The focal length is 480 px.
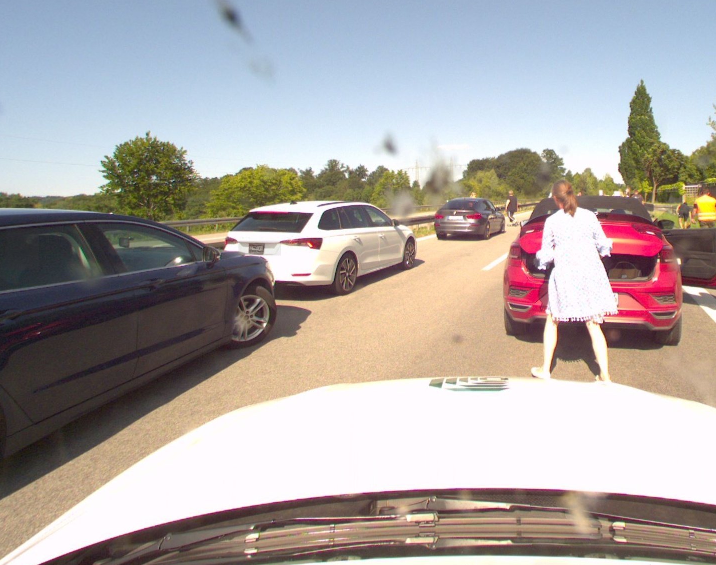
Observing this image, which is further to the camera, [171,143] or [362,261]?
[171,143]

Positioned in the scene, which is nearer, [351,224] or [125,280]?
[125,280]

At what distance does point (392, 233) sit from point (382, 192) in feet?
218

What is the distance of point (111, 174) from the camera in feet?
120

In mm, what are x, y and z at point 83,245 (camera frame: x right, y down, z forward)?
(-1854, -302, 3908)

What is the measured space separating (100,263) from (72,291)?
0.38 metres

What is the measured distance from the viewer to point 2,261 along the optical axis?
439 centimetres

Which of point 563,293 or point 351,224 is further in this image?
point 351,224

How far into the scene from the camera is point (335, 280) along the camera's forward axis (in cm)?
773

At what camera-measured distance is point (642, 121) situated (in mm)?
49581

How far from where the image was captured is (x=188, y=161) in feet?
127

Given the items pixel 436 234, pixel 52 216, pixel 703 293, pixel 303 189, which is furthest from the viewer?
pixel 303 189

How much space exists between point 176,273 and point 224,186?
1733 inches

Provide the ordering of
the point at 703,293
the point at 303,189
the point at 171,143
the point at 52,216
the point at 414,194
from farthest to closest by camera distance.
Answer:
the point at 414,194
the point at 303,189
the point at 171,143
the point at 703,293
the point at 52,216

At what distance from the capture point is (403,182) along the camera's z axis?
237ft

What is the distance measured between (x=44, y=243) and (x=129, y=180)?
35.9 m

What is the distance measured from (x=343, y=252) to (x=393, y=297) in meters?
1.03

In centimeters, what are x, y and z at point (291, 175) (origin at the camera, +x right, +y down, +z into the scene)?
(-581, -998, 4666)

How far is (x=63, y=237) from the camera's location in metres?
3.77

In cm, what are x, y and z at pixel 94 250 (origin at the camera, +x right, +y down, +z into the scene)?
(-174, -26, 382)

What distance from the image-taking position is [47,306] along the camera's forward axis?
3.33m

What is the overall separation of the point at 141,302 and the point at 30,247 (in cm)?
75

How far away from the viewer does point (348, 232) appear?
26.1 ft
